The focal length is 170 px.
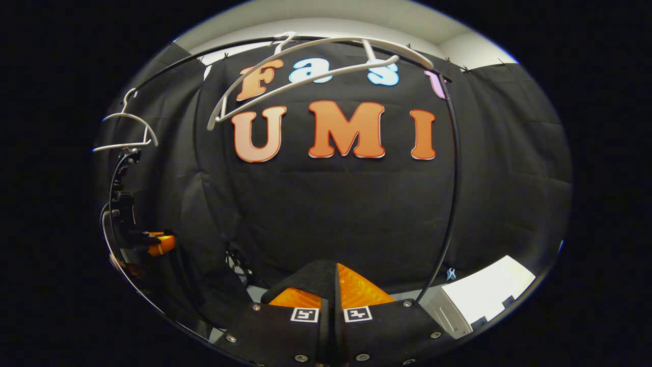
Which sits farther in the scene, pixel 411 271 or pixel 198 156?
pixel 411 271

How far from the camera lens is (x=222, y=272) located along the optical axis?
0.85 metres

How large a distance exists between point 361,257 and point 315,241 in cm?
30.1

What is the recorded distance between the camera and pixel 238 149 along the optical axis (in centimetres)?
79.6

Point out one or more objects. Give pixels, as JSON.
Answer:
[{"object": "bare white hanger", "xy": [305, 76]}]

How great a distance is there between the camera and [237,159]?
81.9cm

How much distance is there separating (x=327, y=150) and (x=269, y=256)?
0.83 meters

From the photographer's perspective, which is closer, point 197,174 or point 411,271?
point 197,174

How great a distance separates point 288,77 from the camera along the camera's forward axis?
0.70 metres

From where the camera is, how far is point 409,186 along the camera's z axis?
0.78m

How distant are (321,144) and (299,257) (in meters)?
0.76

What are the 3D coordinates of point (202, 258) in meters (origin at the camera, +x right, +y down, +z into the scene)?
(-0.844, 0.550, 0.763)

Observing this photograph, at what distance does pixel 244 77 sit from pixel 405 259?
121.4 cm

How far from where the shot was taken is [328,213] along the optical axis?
0.83m

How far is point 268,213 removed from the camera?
2.838 feet

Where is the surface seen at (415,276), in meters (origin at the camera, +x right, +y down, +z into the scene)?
(0.664, 0.755, 0.911)

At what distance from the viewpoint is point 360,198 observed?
0.80 meters
